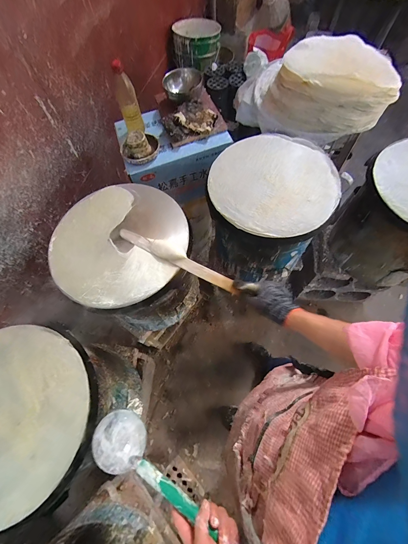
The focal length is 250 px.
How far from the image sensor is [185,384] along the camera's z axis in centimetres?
133.7

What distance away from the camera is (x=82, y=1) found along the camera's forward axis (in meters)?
1.007

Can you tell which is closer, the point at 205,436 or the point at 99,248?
the point at 99,248

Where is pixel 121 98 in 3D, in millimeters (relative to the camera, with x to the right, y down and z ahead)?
(-280, -591, 869)

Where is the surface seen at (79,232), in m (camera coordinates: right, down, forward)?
(-0.352, -0.111, 0.721)

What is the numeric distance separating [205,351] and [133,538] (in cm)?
80.4

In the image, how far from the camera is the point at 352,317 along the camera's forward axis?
59.57 inches

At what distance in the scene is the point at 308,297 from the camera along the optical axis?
1.479 meters

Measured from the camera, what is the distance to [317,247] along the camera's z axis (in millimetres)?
1207

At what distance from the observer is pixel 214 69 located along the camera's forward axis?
1.340 m

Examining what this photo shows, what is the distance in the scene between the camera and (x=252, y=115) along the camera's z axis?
104.6cm

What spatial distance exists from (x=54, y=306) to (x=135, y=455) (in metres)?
0.961

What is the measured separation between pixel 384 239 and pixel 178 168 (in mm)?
747

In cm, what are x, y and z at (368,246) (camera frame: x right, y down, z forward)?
(58.2, -8.9, 90.3)

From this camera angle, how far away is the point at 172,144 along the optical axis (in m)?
0.937

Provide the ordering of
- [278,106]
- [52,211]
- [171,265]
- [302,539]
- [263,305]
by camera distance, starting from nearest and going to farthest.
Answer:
[302,539]
[263,305]
[171,265]
[278,106]
[52,211]

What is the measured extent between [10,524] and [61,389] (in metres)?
0.231

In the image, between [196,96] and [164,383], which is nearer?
[196,96]

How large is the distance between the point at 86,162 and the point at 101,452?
1227mm

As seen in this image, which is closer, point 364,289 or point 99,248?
point 99,248

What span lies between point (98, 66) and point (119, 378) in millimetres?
1357

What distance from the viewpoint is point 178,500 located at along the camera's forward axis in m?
0.401

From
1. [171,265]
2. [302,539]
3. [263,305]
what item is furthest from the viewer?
[171,265]
